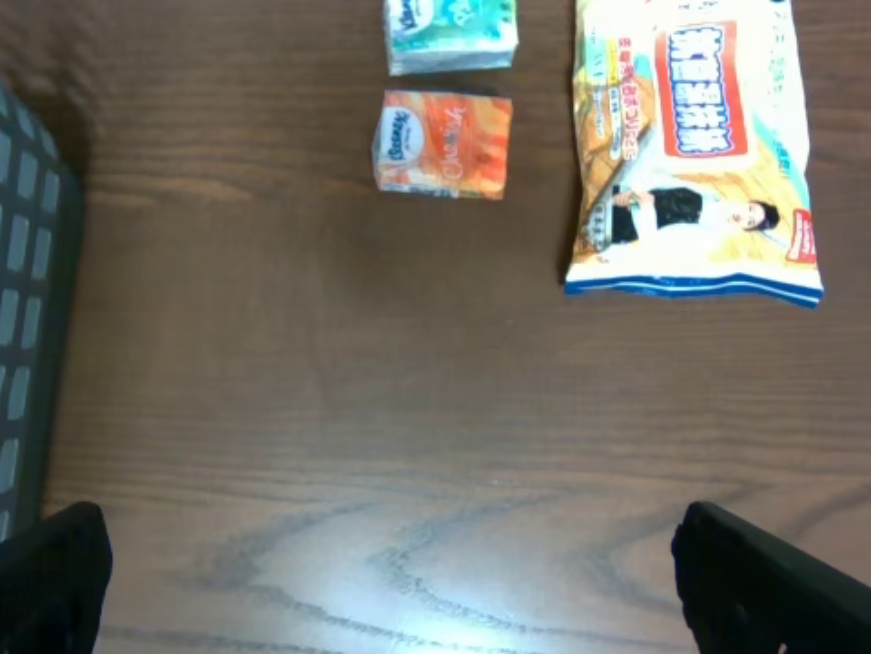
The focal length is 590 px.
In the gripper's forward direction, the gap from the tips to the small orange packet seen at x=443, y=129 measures 27.3 cm.
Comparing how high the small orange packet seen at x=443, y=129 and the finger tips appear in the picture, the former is higher.
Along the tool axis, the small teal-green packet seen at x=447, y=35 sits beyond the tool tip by 30.1 cm.
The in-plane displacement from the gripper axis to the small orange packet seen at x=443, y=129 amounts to 3.2 cm to the right and 2.7 cm up.
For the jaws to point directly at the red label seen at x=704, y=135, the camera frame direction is up.
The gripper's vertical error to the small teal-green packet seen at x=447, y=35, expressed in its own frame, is 7.5 cm up.
